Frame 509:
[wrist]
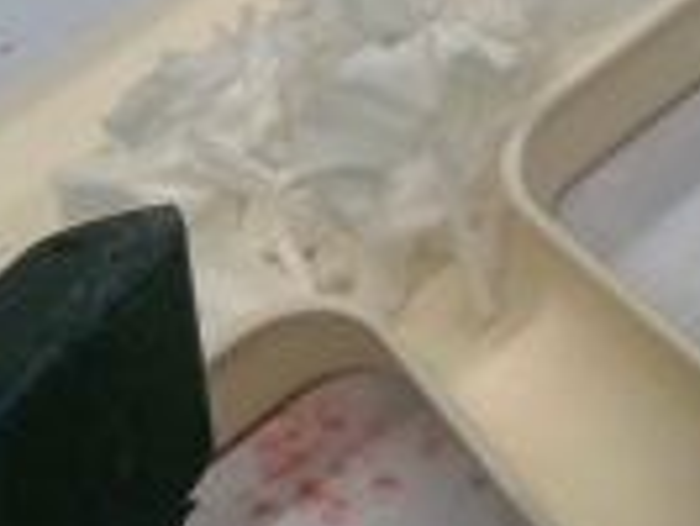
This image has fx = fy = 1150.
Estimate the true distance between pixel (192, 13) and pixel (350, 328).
That's roughly 9.6 cm.
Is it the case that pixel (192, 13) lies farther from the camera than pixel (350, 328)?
Yes.
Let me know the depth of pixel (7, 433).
That's 7.7 cm.
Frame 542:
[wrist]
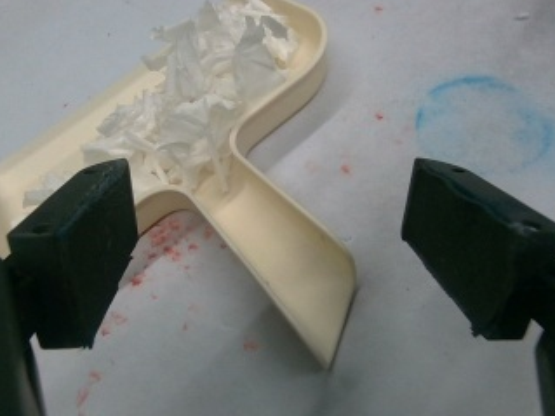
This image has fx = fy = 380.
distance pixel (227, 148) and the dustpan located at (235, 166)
I get 0.8 cm.
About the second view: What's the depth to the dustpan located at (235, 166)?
Maybe 15.4 cm.
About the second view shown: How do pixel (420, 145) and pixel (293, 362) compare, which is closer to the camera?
Going with pixel (293, 362).
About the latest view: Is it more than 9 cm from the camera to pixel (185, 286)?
Yes.
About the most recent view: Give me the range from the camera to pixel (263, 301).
Around 13.1 cm.
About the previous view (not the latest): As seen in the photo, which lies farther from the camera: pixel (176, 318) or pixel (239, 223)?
Pixel (239, 223) is more distant.
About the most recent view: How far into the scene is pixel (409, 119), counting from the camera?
It's roughly 15.7 cm from the lens.
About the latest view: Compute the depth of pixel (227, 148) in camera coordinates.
It's about 15.0 cm away.
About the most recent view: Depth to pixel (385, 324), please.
Estimated at 12.0 cm.
